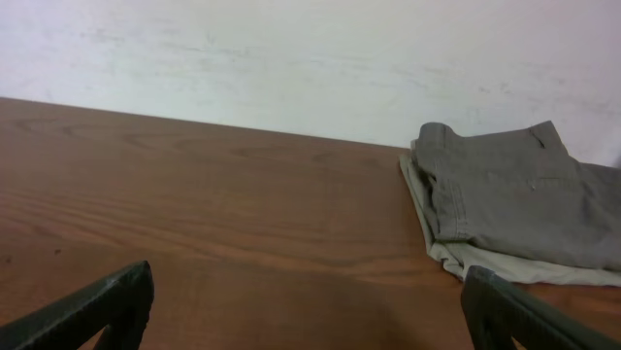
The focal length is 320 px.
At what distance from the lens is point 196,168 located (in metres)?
0.474

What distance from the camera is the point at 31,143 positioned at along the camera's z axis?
1.600 feet

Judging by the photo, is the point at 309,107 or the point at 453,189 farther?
the point at 309,107

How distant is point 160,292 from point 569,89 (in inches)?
26.28

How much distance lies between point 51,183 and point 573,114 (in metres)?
0.815

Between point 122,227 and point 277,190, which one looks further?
point 277,190

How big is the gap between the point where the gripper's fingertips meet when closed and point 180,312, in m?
0.220

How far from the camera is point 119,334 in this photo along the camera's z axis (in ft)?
0.270

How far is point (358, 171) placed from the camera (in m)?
0.515

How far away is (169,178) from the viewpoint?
443 mm

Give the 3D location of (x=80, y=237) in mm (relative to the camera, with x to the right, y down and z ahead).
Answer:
(-240, 68, 329)

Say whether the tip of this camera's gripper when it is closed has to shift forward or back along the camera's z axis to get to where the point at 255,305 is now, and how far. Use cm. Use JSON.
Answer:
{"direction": "forward", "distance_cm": 18.6}

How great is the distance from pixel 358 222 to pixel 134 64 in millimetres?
503

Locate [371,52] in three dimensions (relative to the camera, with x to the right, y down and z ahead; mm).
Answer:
(107, -204, 528)

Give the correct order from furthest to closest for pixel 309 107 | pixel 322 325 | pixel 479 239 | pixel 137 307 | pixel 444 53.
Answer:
pixel 309 107 → pixel 444 53 → pixel 479 239 → pixel 322 325 → pixel 137 307

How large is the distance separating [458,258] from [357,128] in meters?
0.326

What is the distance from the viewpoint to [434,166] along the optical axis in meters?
0.408

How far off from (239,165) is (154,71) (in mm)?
270

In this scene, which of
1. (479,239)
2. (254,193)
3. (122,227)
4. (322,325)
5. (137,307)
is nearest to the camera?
(137,307)

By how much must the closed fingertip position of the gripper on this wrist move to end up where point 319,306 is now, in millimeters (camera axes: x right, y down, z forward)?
(11, 87, 192)

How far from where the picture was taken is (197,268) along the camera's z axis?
1.019ft

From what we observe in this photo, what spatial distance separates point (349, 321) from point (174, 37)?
533 mm

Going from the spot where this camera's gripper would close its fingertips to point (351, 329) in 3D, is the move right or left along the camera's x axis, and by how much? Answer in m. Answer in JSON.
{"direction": "right", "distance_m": 0.038}

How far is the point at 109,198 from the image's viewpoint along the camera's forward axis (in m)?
0.391

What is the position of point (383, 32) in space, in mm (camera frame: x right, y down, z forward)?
(124, -229, 511)

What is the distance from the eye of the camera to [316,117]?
59.7 cm

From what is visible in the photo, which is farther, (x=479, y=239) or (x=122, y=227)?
(x=122, y=227)
